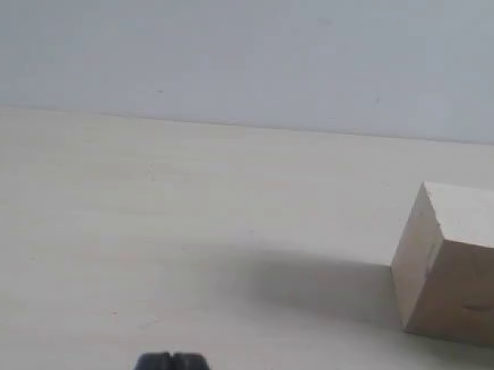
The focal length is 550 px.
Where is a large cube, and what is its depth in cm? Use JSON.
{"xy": [471, 266], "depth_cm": 35.0}
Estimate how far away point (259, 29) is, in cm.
59.5
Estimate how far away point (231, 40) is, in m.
0.60
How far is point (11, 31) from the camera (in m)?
0.60
